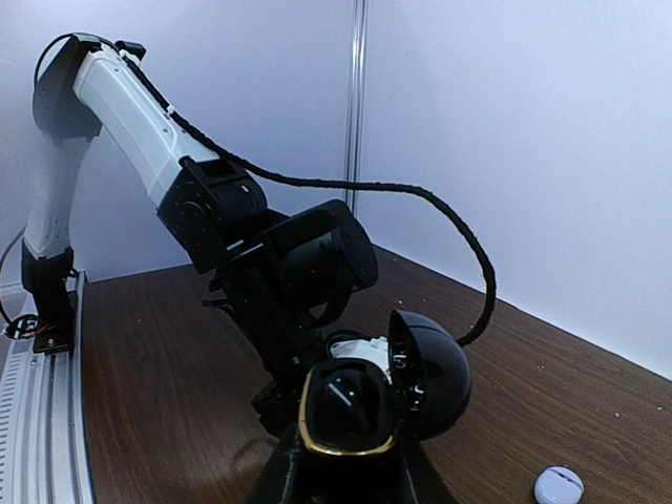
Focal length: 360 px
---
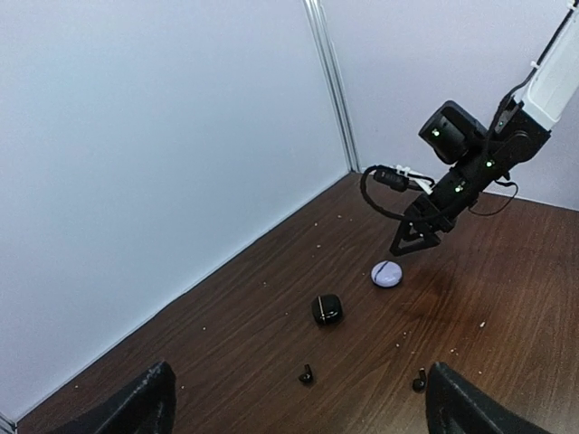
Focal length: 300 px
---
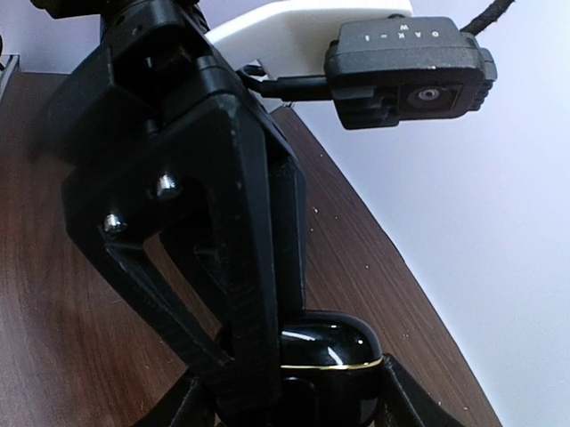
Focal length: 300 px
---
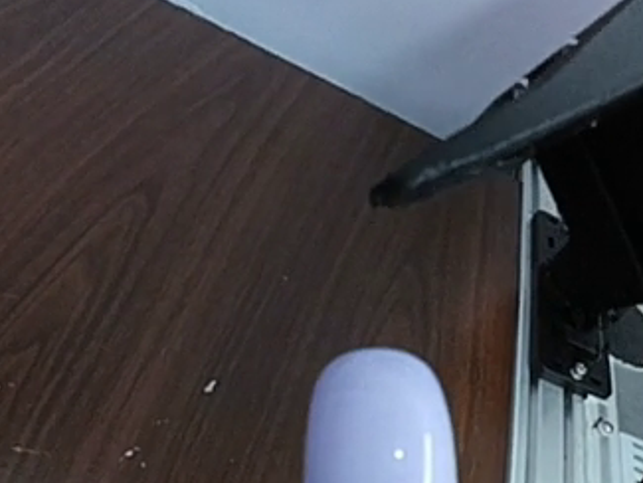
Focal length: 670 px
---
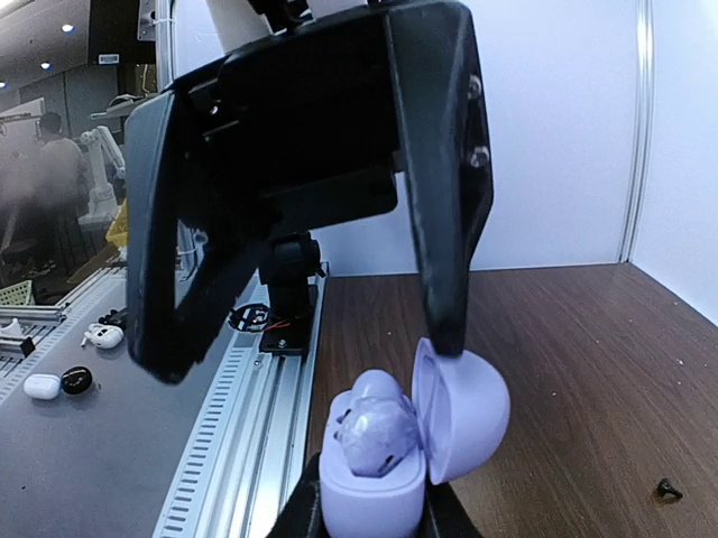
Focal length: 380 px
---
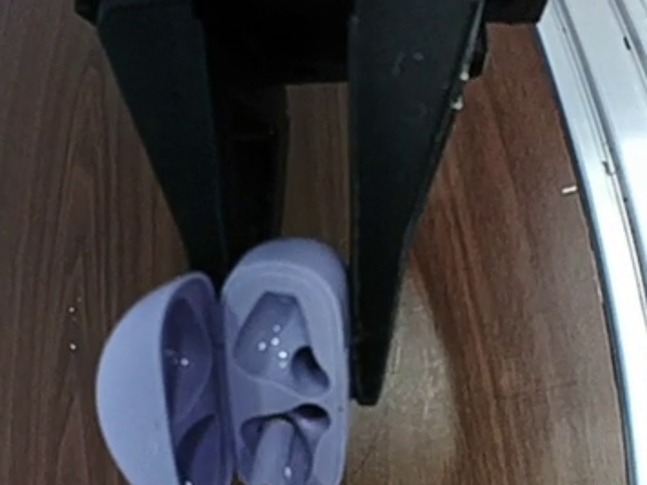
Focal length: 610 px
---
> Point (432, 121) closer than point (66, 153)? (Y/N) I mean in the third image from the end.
N
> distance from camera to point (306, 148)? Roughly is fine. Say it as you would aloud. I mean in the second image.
thirty-two inches
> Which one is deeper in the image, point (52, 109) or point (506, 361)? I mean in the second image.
point (52, 109)
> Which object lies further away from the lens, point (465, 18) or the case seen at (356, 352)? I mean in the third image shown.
point (465, 18)
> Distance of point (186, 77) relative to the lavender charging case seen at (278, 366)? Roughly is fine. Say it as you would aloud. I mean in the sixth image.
two inches
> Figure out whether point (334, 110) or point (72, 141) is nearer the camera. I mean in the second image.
point (72, 141)
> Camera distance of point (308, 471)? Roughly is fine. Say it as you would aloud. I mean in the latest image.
four inches
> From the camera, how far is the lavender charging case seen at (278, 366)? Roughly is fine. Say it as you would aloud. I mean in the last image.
four inches
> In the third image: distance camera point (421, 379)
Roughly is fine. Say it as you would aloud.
sixteen inches
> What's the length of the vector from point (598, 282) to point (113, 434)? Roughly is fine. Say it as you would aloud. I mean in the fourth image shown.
nine inches
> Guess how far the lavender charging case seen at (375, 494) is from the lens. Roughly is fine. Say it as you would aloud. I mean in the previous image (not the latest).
two inches
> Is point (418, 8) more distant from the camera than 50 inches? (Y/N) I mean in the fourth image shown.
N
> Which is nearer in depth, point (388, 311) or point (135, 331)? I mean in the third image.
point (135, 331)
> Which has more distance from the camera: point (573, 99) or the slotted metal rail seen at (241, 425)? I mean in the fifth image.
point (573, 99)
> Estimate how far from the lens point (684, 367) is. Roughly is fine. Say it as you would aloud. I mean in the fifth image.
sixteen inches
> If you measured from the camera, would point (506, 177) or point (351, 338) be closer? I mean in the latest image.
point (351, 338)
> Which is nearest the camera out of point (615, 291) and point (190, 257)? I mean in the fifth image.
point (615, 291)
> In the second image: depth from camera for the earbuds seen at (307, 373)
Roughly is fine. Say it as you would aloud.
fifteen inches
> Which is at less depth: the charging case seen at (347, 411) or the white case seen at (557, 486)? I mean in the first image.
the charging case
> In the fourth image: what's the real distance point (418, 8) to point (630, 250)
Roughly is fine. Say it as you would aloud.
twenty inches
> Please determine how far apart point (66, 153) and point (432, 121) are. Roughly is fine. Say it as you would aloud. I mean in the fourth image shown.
sixteen inches
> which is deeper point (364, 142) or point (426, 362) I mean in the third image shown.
point (364, 142)
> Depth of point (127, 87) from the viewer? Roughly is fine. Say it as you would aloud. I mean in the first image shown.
ten inches
